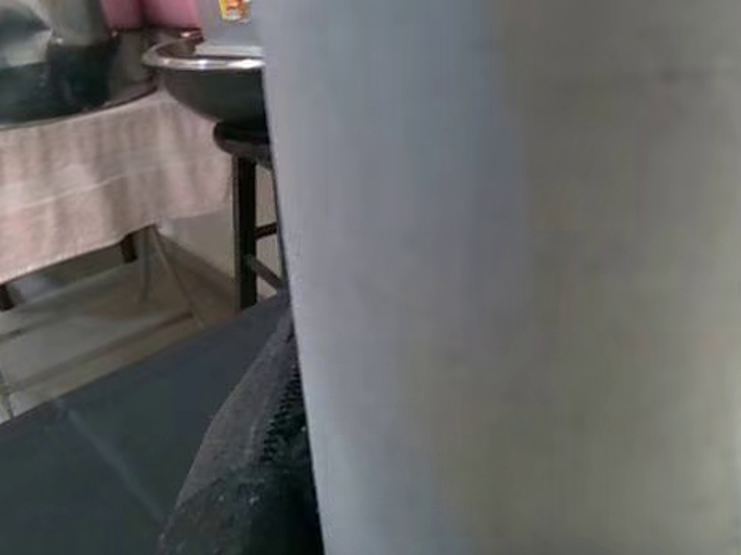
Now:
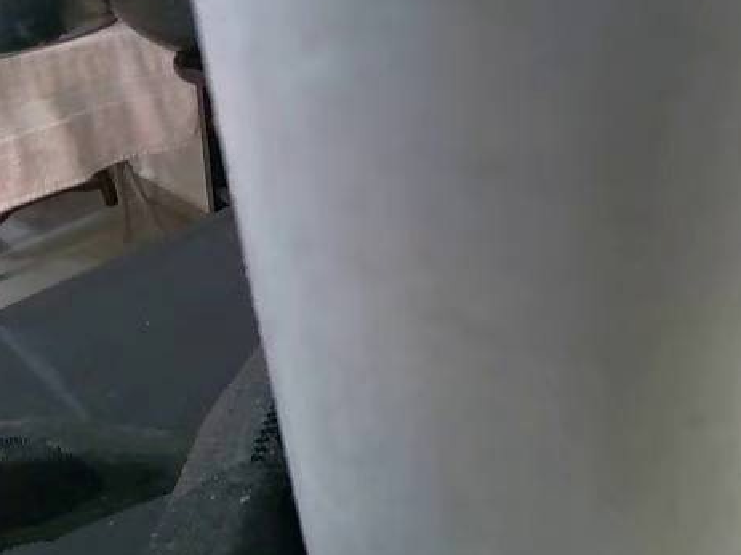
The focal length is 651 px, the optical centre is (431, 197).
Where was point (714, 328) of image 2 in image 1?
out of view
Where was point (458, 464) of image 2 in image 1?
out of view
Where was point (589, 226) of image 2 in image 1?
out of view
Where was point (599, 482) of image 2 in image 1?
out of view
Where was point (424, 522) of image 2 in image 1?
out of view
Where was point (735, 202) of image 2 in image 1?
out of view
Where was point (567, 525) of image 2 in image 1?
out of view
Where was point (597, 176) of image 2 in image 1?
out of view
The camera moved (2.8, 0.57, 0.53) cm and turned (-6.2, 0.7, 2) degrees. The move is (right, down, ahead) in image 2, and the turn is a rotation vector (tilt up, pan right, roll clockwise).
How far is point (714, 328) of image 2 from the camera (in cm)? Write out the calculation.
Match in image 1: out of view, so can't triangulate
Depth: about 5.1 cm
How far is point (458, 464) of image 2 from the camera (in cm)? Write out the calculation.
Match in image 1: out of view, so can't triangulate
Depth: about 5.6 cm
